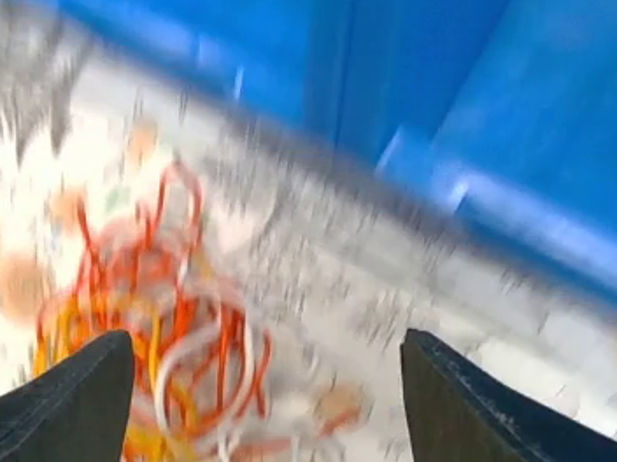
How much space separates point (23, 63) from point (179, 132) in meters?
0.085

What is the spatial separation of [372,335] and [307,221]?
0.160 feet

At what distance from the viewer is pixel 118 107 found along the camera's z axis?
11.27 inches

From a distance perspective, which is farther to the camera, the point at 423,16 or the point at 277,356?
the point at 277,356

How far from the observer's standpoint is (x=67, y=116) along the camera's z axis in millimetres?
292

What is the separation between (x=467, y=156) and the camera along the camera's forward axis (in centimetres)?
24.6

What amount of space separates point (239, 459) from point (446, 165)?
5.38 inches

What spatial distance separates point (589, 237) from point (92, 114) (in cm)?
20.2

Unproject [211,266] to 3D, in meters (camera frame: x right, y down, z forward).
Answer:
(-0.038, 0.014, 0.268)

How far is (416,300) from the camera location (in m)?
0.247

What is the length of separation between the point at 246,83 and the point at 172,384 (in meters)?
0.116

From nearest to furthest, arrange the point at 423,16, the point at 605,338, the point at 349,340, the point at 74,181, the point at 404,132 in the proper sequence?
the point at 423,16
the point at 404,132
the point at 605,338
the point at 349,340
the point at 74,181

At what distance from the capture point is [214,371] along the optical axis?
254 millimetres

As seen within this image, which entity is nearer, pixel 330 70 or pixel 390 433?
pixel 330 70

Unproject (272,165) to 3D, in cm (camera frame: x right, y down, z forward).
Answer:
(-1.4, -2.5, 26.6)

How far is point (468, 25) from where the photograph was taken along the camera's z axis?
0.702 feet

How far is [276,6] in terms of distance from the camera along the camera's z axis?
272 millimetres

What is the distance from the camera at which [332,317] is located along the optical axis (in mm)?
253

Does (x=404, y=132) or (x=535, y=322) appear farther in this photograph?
(x=535, y=322)

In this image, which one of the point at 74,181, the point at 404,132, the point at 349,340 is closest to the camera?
the point at 404,132

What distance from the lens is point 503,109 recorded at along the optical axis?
0.804 feet

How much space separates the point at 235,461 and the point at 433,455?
0.153 meters

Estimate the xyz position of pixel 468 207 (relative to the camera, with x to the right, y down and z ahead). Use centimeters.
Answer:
(4.4, -0.6, 19.4)
